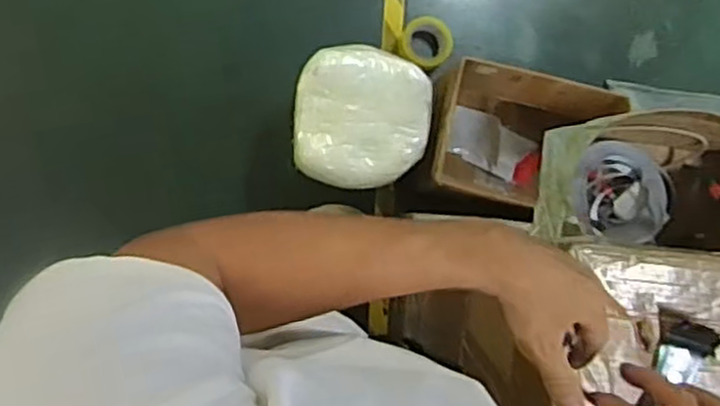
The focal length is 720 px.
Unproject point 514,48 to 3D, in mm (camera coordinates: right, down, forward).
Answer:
(343, -352, 1639)

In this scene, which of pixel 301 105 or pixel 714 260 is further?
pixel 301 105

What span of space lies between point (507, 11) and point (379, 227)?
1252 mm

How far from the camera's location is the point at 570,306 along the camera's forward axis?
0.588m

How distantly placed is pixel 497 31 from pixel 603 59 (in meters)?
0.238

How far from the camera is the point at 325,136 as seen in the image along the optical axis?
4.425ft

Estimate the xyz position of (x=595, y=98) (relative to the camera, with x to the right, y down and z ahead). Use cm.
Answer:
(44.7, -20.6, 142.3)

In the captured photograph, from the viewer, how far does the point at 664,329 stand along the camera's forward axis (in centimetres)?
75.3

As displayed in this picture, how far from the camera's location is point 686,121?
0.804 m

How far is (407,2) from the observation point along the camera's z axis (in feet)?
5.256

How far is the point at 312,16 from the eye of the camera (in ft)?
5.370

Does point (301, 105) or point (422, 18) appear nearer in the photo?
point (301, 105)

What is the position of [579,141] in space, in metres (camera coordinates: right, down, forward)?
(0.231, -0.069, 0.796)

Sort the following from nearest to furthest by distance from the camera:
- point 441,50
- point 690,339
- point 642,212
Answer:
1. point 690,339
2. point 642,212
3. point 441,50

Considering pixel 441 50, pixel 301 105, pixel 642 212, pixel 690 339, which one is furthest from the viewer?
pixel 441 50

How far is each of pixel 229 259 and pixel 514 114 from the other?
1174 mm

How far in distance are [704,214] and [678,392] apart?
0.390m

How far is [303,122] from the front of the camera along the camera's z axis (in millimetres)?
1347

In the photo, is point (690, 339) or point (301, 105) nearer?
point (690, 339)

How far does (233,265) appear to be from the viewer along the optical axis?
1.540 ft

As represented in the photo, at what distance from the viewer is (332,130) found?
4.416 feet

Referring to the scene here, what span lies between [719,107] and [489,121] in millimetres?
495

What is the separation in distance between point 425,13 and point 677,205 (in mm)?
807
